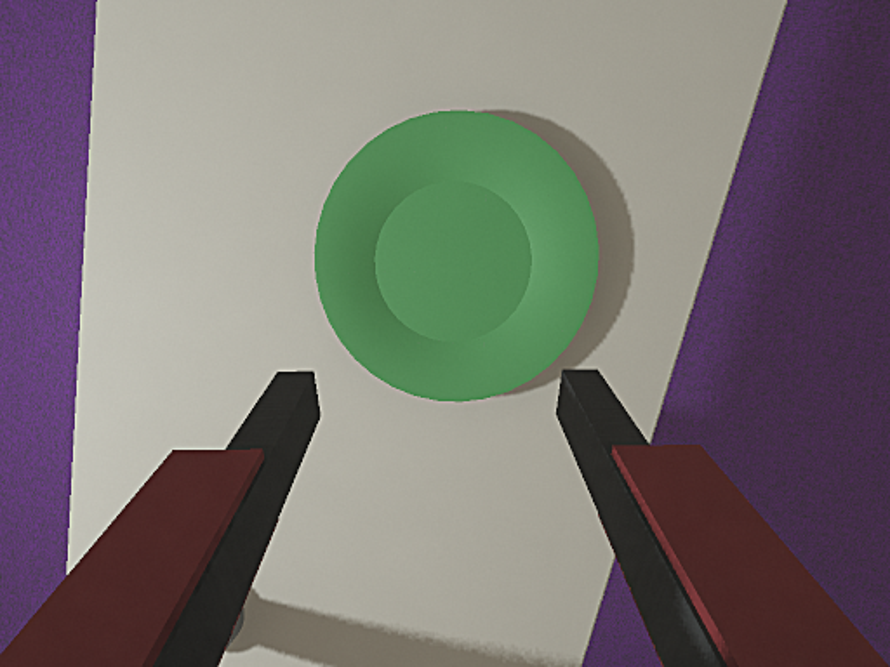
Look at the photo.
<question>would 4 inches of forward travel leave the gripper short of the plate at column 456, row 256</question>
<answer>Yes.</answer>
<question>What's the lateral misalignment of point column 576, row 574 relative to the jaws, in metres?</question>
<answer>0.115 to the right</answer>
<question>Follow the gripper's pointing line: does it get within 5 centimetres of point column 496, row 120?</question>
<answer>No.</answer>
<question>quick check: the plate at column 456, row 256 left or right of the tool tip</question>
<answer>right</answer>
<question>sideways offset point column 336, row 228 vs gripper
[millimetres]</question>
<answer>80 to the left</answer>
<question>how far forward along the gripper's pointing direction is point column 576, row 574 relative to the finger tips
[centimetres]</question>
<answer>9.7</answer>
